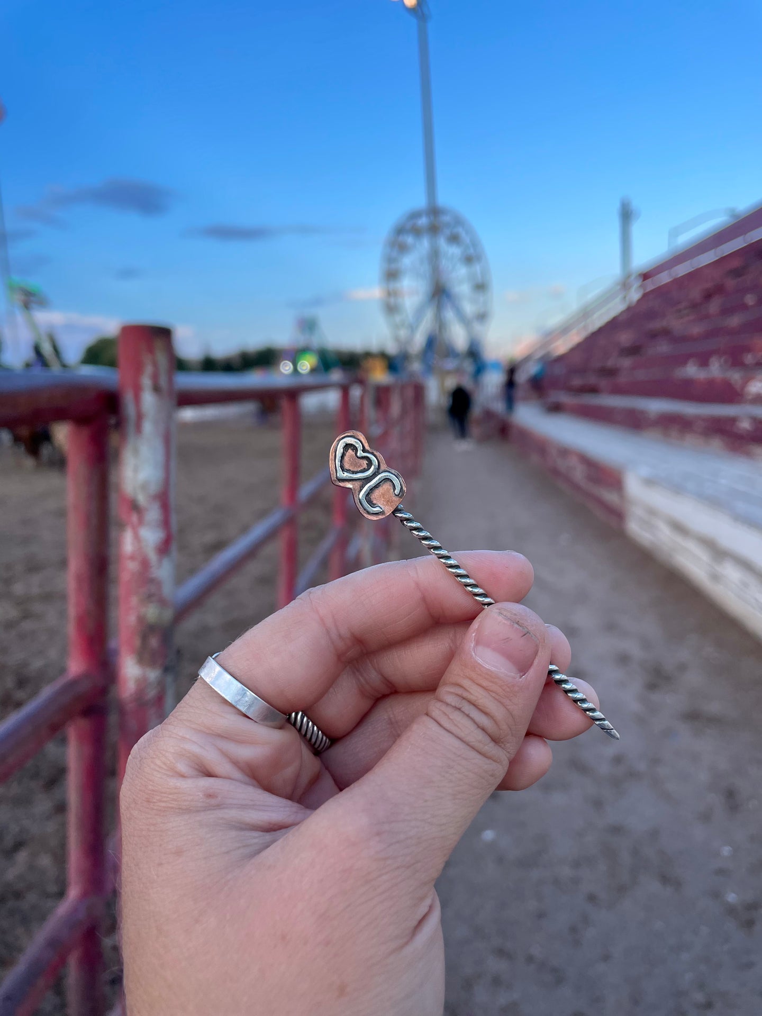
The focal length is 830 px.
[request] Is the metal toothpick or the twisted silver pick the larger object?
[reply] metal toothpick
[request] How long is the copper heart charm please? Answer in centimetres. Number only.
[reply] 1.9
[request] How far away from the viewer does the copper heart charm sit? Answer in centimetres. Number only.
[reply] 17.0
